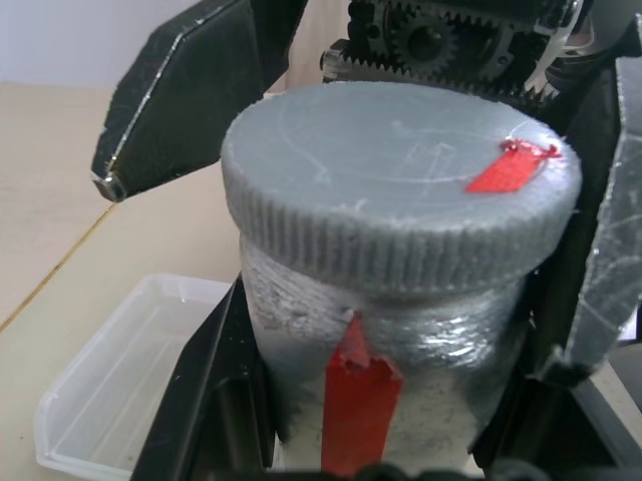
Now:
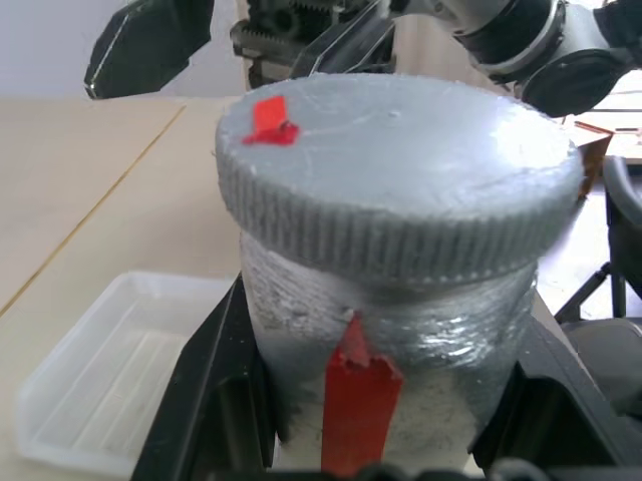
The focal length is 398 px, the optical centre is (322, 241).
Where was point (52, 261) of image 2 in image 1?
[76, 257]
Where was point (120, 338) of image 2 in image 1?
[144, 341]
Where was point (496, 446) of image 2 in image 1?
on the gripper
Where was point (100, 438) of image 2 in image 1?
[121, 449]
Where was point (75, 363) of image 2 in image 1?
[97, 366]
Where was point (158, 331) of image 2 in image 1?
[183, 336]
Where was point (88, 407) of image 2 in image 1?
[110, 414]
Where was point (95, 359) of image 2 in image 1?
[118, 363]
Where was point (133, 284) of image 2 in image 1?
[158, 285]
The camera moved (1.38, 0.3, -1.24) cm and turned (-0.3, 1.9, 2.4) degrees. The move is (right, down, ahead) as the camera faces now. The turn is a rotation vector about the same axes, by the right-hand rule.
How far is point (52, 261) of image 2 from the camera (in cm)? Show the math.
Match in image 1: (76, 257)
Lens distortion: small
With the camera's turn undone = (76, 257) rotated by (0.3, -1.9, -2.4) degrees = (58, 266)
Shift in x = 58 - 52 = 6 px, too small to triangulate
Estimated depth: about 32.2 cm
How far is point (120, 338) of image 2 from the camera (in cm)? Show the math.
Match in image 1: (144, 341)
Lens distortion: small
With the camera's turn undone = (144, 341) rotated by (0.3, -1.9, -2.4) degrees = (133, 348)
Shift in x = 133 - 120 = 13 px
Pixels from centre = 133 - 322 = -189 px
Depth = (focal length * move right - pixels from centre * move ahead) / shift = (398 * 1.38 - (-189) * (-1.24)) / 13 = (549.24 - 234.36) / 13 = 314.88 / 13 = 24.2 cm
